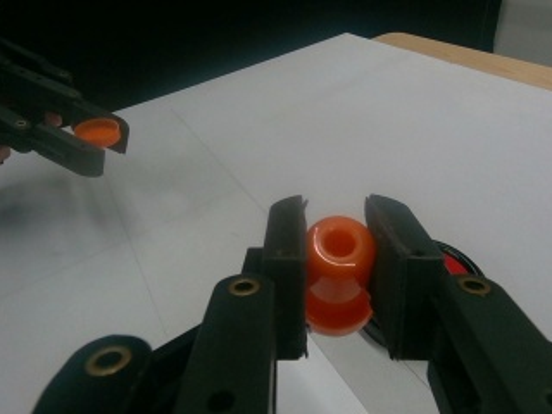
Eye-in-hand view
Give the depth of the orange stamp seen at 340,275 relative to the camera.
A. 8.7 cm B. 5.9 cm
A.
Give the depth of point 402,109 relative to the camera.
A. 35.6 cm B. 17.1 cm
A.
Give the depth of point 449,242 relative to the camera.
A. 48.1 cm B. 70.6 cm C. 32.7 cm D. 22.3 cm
D.
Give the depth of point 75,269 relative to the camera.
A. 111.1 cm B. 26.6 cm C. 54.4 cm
B.
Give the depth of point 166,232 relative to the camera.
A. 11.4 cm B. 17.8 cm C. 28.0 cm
C.
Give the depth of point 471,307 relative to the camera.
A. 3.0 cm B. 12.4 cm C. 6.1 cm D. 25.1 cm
C.
